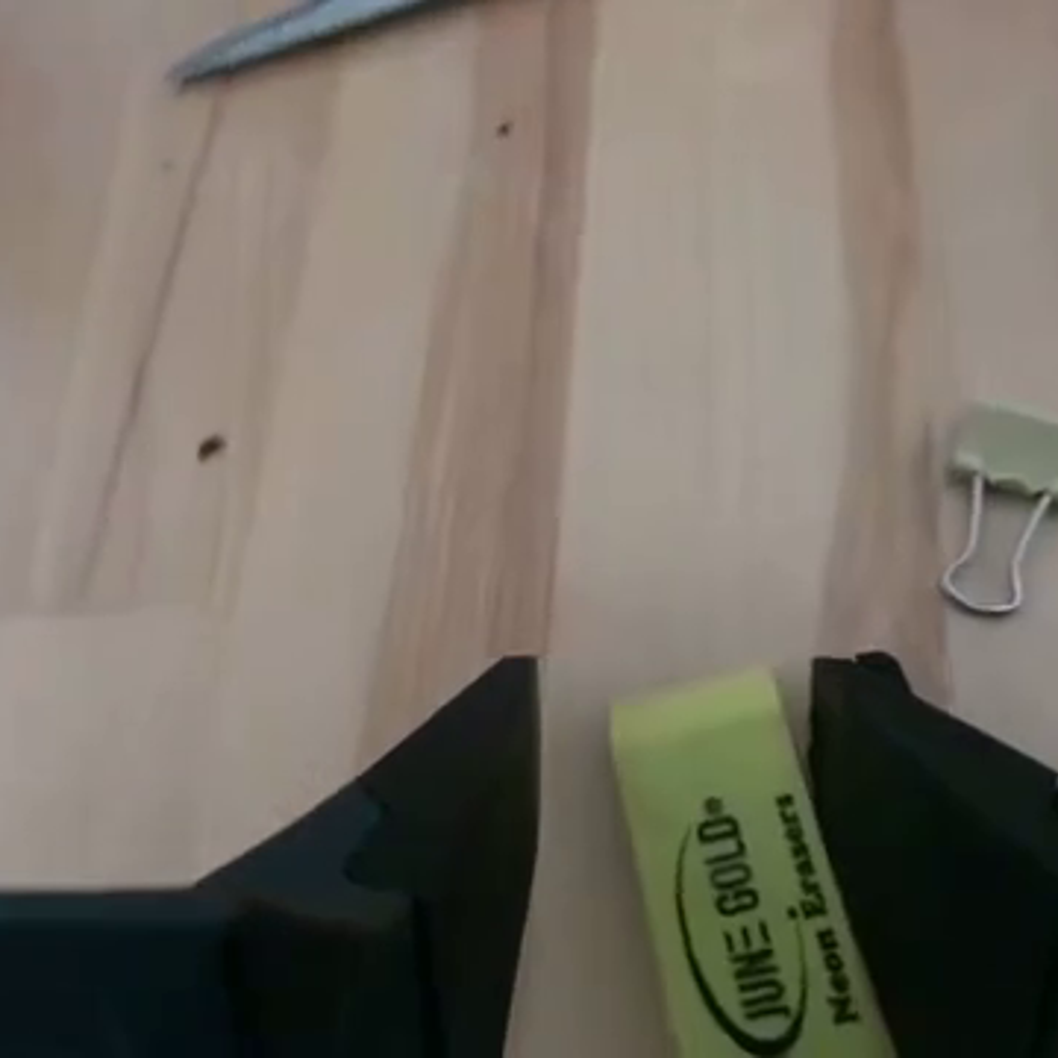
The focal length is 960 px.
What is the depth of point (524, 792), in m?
0.091
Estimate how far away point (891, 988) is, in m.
0.084
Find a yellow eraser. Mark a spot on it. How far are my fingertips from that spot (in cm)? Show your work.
Where the fingertips would meet: pixel (670, 697), depth ~ 10.9 cm
Yellow eraser: pixel (745, 880), depth ~ 9.5 cm
Forward = object depth - fingertip depth = 9.5 - 10.9 = -1.4 cm
Right of the fingertips ~ 0.6 cm
Down from the fingertips ~ 1.6 cm
Distance = sqrt(forward**2 + right**2 + down**2) = sqrt((-1.4)**2 + 0.6**2 + 1.6**2) = 2.2 cm
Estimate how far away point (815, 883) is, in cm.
9.4
